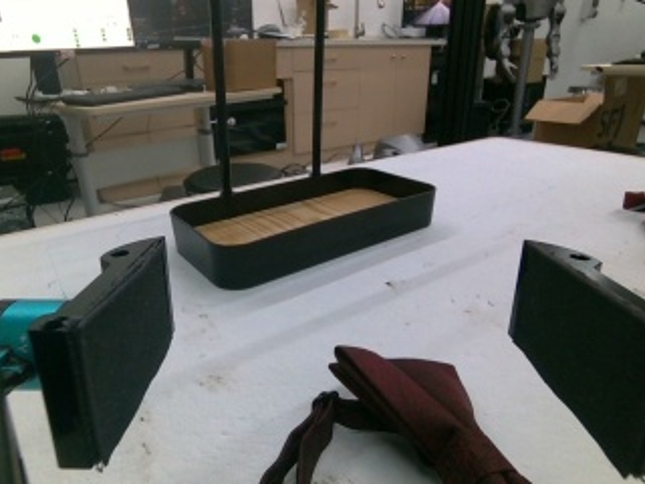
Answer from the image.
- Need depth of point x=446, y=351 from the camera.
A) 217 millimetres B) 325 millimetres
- A
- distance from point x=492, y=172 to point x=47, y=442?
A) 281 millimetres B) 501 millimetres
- B
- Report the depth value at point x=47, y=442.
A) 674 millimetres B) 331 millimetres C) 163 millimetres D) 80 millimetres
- C
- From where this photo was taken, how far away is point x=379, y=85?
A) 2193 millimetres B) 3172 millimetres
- B
